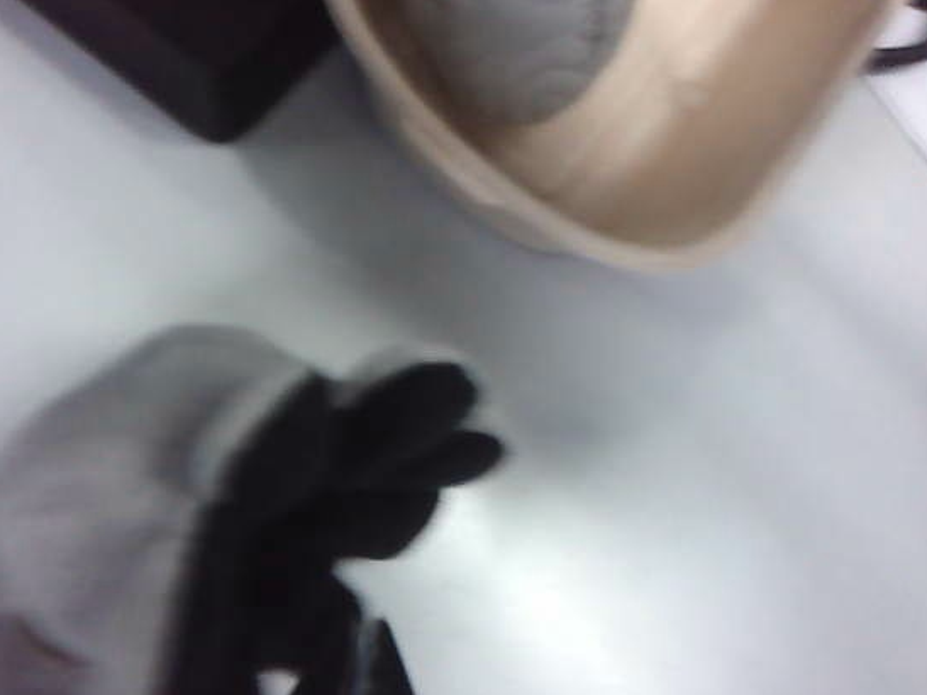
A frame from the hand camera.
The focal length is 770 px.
Prompt: Give the along-axis distance from the fingertip plane to the beige bowl at (760,9). Reply in plain English.
Response: Looks like 19.5cm.

Prompt: For alignment with the beige bowl at (760,9), how much vertical motion in the tool frame does the gripper need? Reply in plain English.
Response: Approximately 4.8cm up.

Prompt: Test item: indicate whether the beige bowl at (760,9) is located left or right of the gripper. Reply in plain English.
Response: Hmm, right.

